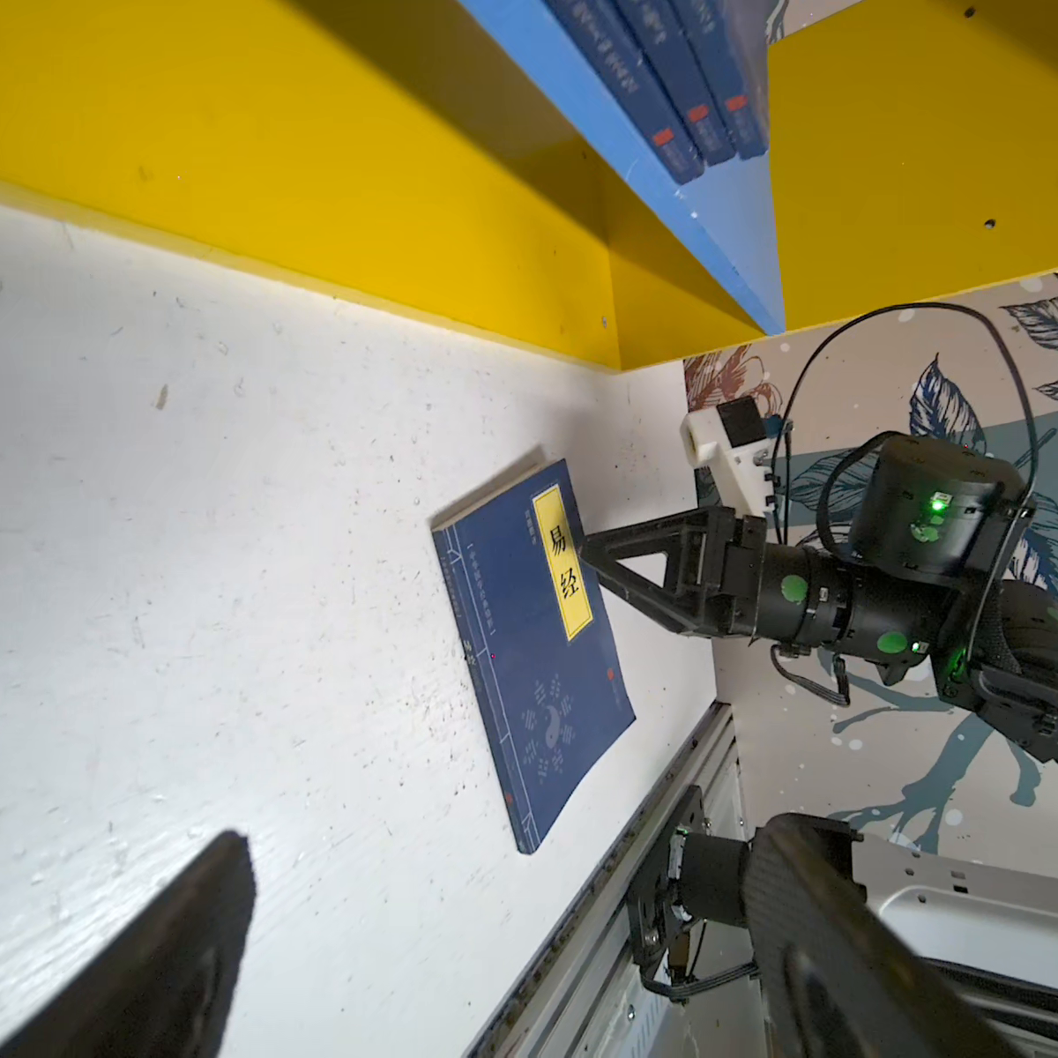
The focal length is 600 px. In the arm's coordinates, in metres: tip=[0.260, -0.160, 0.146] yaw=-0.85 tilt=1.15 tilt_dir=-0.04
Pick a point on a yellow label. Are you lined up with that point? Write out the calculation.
Yellow label: at (546, 504)
Where the gripper would land if lowered vertically: (81, 787)
Error right in the picture ~ 0.242 m
Error up in the picture ~ 0.130 m
Picture right, in the arm's axes = (cos(yaw), sin(yaw)) = (cos(-0.85), sin(-0.85)) = (0.660, -0.751)
Picture up, in the arm's axes = (-sin(yaw), cos(yaw)) = (0.751, 0.660)
Move = error right * picture right + error up * picture up = 0.242 * (0.660, -0.751) + 0.130 * (0.751, 0.660) = (0.257, -0.096) m
Goal = tip + move = (0.260, -0.160) + (0.257, -0.096) = (0.517, -0.256) m
Length of the move = sqrt(0.257**2 + (-0.096)**2) = 0.274 m
Lined up (within 0.02 m)? 0.274 >= 0.02, so no
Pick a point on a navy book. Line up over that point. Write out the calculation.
Navy book: at (517, 578)
Where the gripper would land if lowered vertically: (81, 787)
Error right in the picture ~ 0.211 m
Error up in the picture ~ 0.081 m
Picture right, in the arm's axes = (cos(yaw), sin(yaw)) = (cos(-0.85), sin(-0.85)) = (0.660, -0.751)
Picture up, in the arm's axes = (-sin(yaw), cos(yaw)) = (0.751, 0.660)
Move = error right * picture right + error up * picture up = 0.211 * (0.660, -0.751) + 0.081 * (0.751, 0.660) = (0.200, -0.105) m
Goal = tip + move = (0.260, -0.160) + (0.200, -0.105) = (0.460, -0.265) m
Length of the move = sqrt(0.200**2 + (-0.105)**2) = 0.226 m
Lined up before the move (within 0.02 m)? 0.226 >= 0.02, so no
